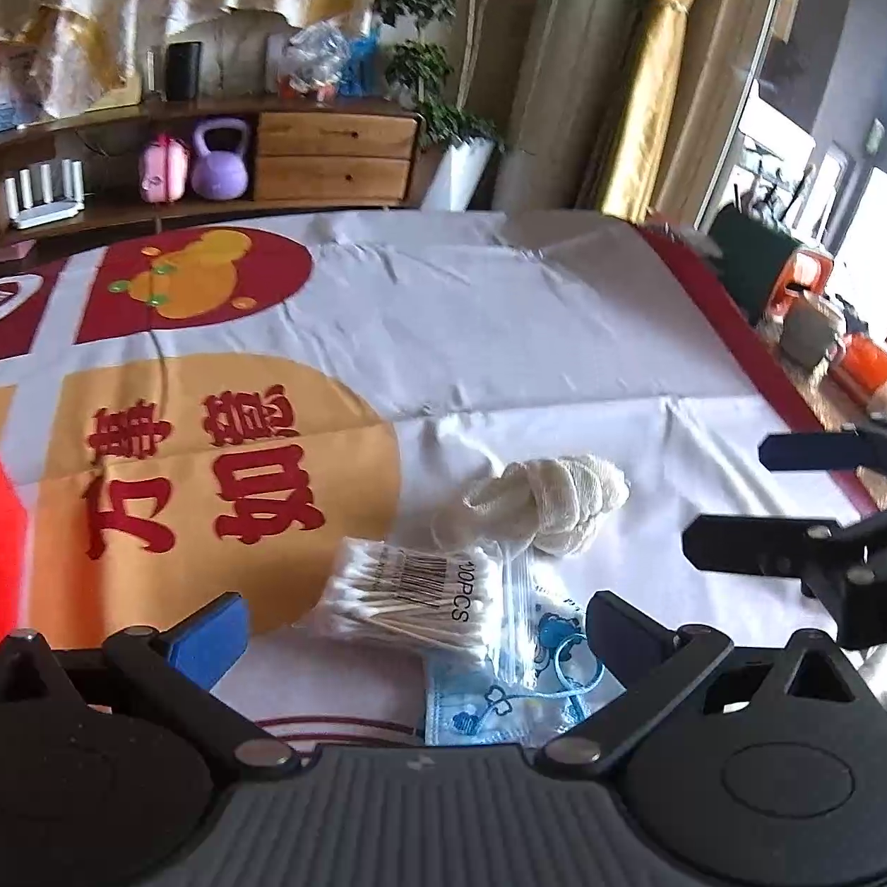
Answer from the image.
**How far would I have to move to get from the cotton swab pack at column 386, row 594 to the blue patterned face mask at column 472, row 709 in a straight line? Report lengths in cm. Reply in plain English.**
My estimate is 5.9 cm.

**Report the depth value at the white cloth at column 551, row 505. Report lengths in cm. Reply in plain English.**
The camera is 25.5 cm from the white cloth at column 551, row 505.

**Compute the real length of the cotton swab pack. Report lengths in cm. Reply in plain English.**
7.6 cm or so.

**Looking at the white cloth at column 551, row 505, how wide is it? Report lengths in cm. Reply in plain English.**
Maybe 4.3 cm.

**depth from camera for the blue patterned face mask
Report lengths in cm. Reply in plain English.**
Depth: 19.7 cm.

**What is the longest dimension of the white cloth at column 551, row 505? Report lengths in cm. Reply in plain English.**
Around 9.9 cm, longest side.

